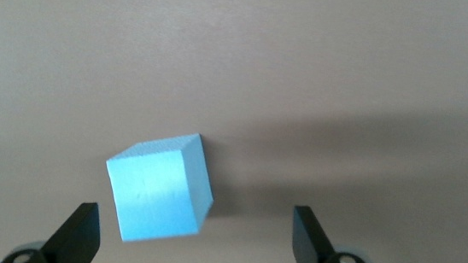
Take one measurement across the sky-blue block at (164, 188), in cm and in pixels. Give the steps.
Real span: about 7.8 cm
Endpoints: (114, 198), (208, 180)
Span in pixels = sqrt((208 - 114)^2 + (198 - 180)^2) = 96 px
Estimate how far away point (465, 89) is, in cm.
25.4
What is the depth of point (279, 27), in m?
0.27
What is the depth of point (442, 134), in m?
0.26
